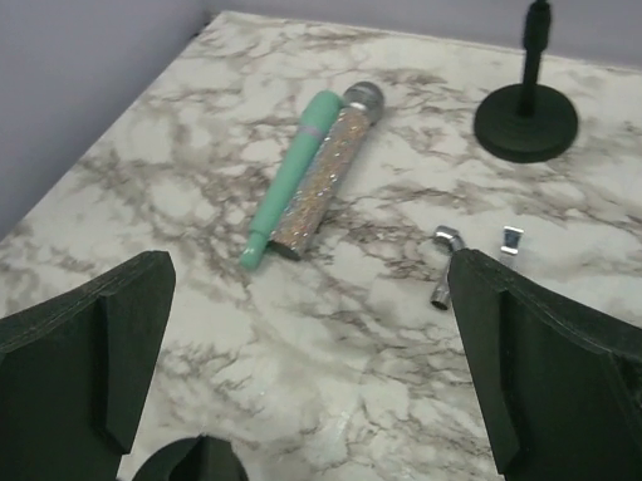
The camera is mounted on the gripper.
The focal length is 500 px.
In a straight line, is the green microphone at (319,114) more than 20 cm from where the gripper's fingertips are? Write 1 for yes and 0 for no.
1

For the glitter microphone at (364,101) to reach the location of the green microphone at (319,114), what distances along the camera's left/right, up/down and forward/back are needed?
left by 5.3 cm, down by 1.5 cm, forward by 0.7 cm

